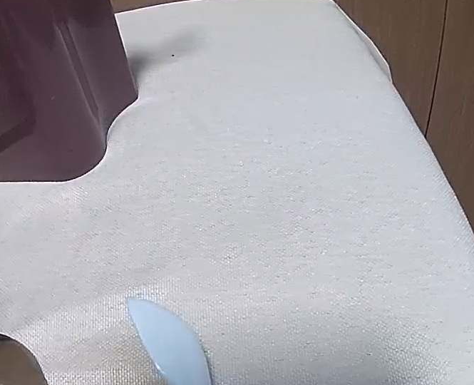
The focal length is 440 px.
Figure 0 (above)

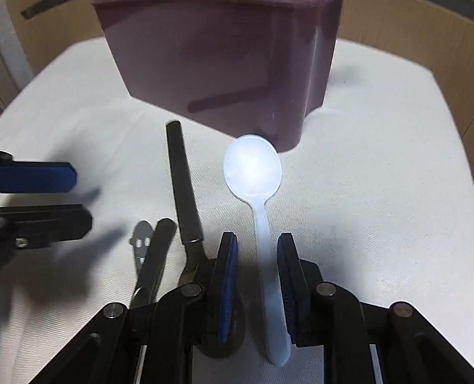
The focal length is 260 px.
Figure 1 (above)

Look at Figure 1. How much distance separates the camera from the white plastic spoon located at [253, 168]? Seen from the camera, the white plastic spoon located at [253, 168] lies at a depth of 150mm.
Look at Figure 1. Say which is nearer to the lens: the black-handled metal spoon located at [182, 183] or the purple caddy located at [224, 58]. Between the black-handled metal spoon located at [182, 183] and the purple caddy located at [224, 58], the lens is nearest to the purple caddy.
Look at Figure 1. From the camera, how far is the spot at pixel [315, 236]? The spot at pixel [315, 236] lies at roughly 138mm from the camera.
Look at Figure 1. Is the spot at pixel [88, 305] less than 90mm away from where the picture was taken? nope
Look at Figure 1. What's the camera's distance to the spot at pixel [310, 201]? From where the picture was taken, the spot at pixel [310, 201] is about 150mm away.
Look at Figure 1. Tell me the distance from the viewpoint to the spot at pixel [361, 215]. The spot at pixel [361, 215] appears at a camera distance of 142mm.
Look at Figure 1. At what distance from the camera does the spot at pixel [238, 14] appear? As far as I can tell, the spot at pixel [238, 14] is 98mm from the camera.
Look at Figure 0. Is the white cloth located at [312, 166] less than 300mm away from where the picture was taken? yep
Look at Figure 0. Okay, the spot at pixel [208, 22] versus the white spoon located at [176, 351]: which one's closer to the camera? Of the two, the spot at pixel [208, 22] and the white spoon located at [176, 351], the one nearest the camera is the white spoon located at [176, 351].
